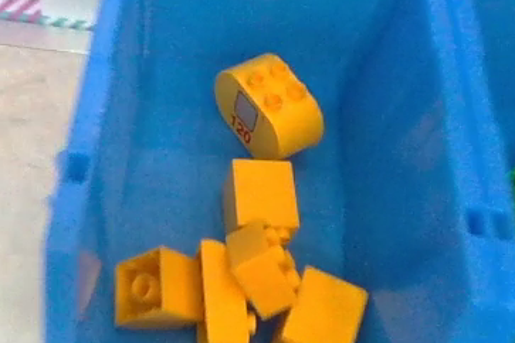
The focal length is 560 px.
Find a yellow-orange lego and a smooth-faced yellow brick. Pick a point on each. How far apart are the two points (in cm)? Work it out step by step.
Yellow-orange lego: pixel (268, 108), depth ~ 30.1 cm
Smooth-faced yellow brick: pixel (258, 190), depth ~ 28.3 cm
Difference in the image plane ~ 4.6 cm
Depth difference = 30.1 - 28.3 = 1.8 cm
Distance = sqrt(difference in the image plane**2 + depth difference**2) = sqrt(4.6**2 + 1.8**2) = 4.9 cm
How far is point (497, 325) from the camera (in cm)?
18.9
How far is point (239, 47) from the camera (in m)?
0.34
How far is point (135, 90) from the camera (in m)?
0.31
